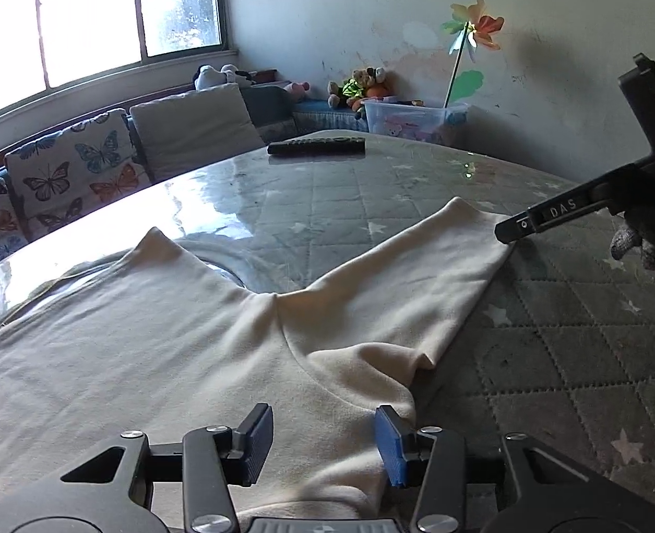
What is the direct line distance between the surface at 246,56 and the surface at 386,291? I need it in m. Approximately 2.852 metres.
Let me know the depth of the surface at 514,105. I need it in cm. 138.2 centimetres.
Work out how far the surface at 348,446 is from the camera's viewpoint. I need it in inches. Maybe 6.3 inches.
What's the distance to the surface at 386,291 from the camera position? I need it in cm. Maybe 27.1 centimetres.
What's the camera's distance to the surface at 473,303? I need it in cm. Roughly 25.1 centimetres from the viewpoint.
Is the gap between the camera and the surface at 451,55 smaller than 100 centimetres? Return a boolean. False
